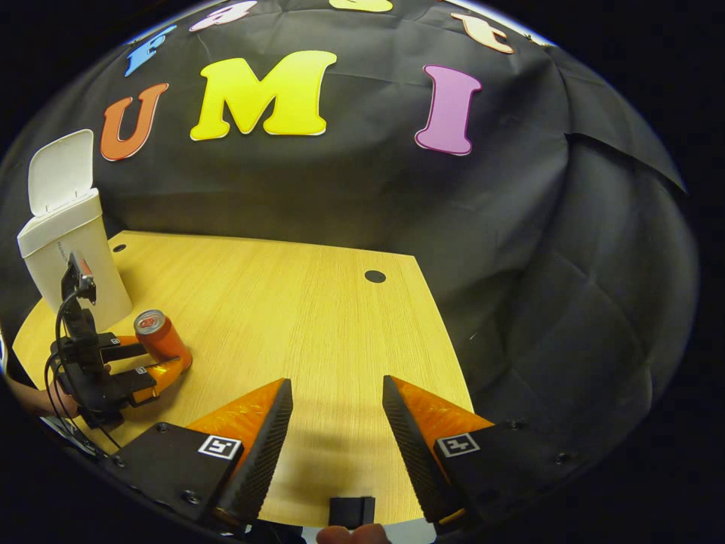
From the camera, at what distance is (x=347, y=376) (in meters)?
0.347

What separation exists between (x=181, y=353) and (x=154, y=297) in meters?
0.233

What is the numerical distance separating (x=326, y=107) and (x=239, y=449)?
0.619 metres

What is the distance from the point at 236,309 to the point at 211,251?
10.52 inches

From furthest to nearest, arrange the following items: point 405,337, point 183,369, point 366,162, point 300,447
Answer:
point 366,162 → point 405,337 → point 183,369 → point 300,447

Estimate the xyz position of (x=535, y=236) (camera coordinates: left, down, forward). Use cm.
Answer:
(-56.2, -13.2, 62.2)

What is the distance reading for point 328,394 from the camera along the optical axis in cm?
31.2

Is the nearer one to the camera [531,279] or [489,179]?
[489,179]

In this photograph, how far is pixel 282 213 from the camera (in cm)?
60.1

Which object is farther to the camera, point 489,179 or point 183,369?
point 489,179

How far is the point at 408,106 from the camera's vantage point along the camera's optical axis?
0.427m

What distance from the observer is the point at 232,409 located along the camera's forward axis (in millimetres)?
91

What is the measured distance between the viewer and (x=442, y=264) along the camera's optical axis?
739 mm

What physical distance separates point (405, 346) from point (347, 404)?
0.553ft

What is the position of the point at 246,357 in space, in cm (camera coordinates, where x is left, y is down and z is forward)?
(18.6, 15.7, 33.7)

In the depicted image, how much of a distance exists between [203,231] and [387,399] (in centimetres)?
72.3

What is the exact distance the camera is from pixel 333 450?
0.757ft

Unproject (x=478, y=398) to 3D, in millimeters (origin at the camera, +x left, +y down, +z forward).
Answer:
(-522, 609, 824)

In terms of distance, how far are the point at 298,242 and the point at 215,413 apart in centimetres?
62.8

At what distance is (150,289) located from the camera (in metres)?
0.395

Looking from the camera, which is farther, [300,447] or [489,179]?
[489,179]

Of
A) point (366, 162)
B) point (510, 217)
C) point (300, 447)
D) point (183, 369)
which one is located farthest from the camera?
point (510, 217)

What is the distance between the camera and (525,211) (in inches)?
23.39
